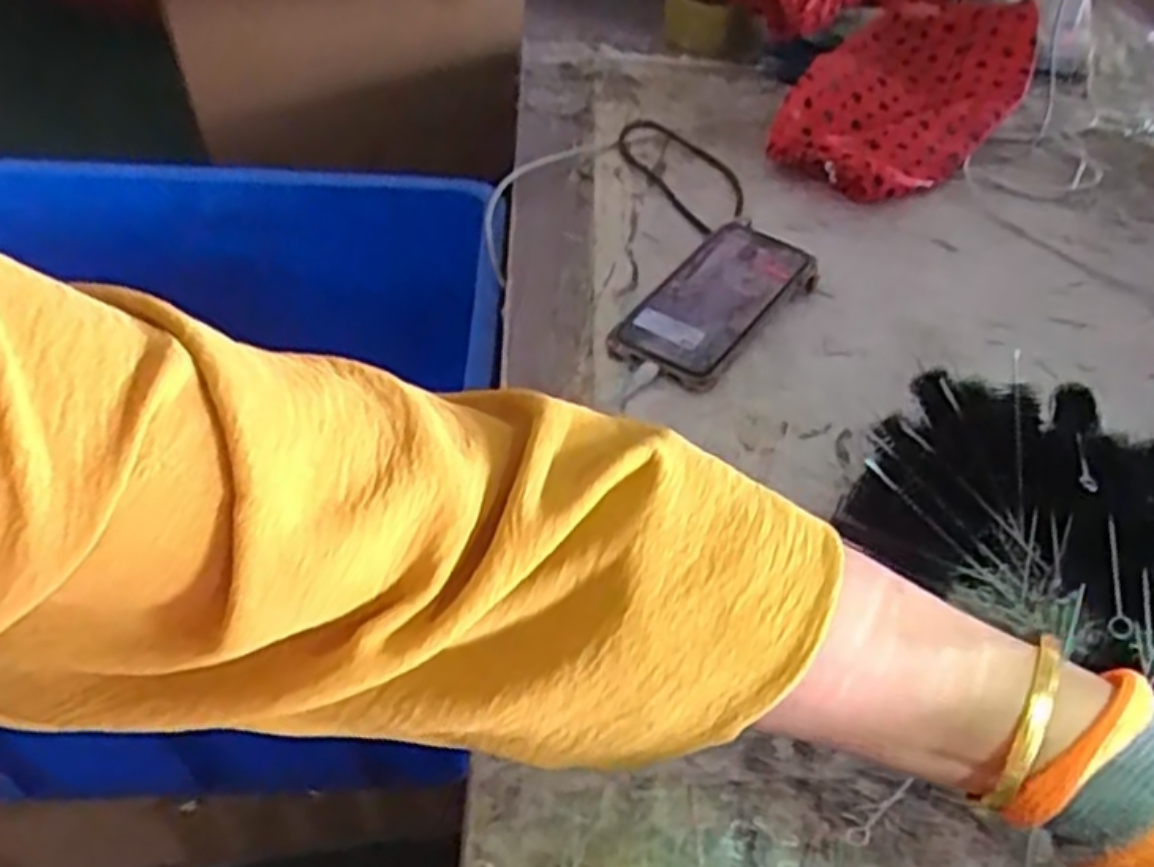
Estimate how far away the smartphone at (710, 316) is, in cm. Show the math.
Edges: (632, 363), (768, 234)
True size parallel to the image plane ≈ 12.4 cm
Size in the image = √((768 - 632)² + (363 - 234)²) = 187 px
Focal length ≈ 960 px
Depth = focal length · true size / size in the image = 960 · 12.4 / 187 = 63.7 cm
